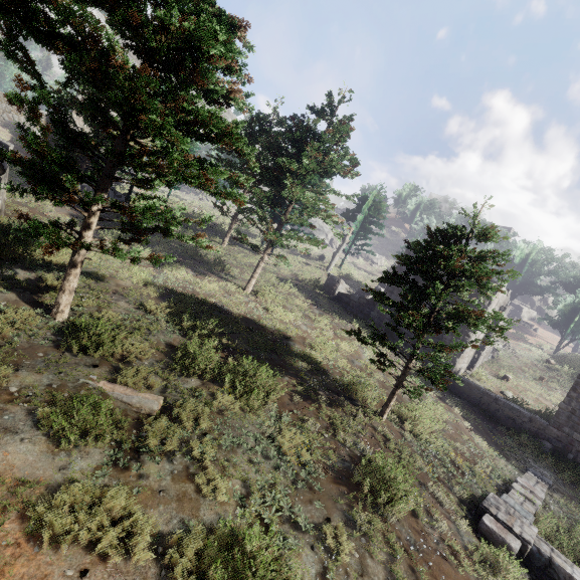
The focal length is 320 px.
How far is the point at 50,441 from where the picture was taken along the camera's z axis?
5.57 meters

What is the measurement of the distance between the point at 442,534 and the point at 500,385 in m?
19.1

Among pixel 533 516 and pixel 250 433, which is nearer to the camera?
pixel 250 433

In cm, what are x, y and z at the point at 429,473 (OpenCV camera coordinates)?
(431, 569, 976)

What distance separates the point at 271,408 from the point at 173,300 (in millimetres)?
6624

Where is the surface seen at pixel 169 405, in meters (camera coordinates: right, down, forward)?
(-2.90, 2.79, 7.67)

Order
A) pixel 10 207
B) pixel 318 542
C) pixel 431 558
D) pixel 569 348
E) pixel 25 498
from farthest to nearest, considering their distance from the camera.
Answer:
pixel 569 348, pixel 10 207, pixel 431 558, pixel 318 542, pixel 25 498

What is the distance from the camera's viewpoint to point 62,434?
5632mm

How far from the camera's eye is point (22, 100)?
5986 millimetres

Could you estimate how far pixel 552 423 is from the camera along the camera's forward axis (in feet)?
51.1

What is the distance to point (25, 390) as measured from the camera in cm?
627

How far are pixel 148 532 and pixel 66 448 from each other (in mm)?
2077

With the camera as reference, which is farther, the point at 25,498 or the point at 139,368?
the point at 139,368

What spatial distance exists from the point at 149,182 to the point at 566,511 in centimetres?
1836

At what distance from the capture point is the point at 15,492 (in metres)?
4.60

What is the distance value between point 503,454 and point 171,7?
18.8 meters

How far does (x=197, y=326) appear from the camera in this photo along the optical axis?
11338 millimetres

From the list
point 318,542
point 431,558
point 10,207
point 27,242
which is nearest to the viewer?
point 318,542

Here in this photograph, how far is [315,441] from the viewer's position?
870 centimetres

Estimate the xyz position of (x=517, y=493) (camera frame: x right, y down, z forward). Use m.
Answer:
(7.52, 6.74, 10.45)

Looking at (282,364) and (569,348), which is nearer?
(282,364)

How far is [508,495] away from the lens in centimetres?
1018

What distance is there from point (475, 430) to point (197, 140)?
16337 millimetres
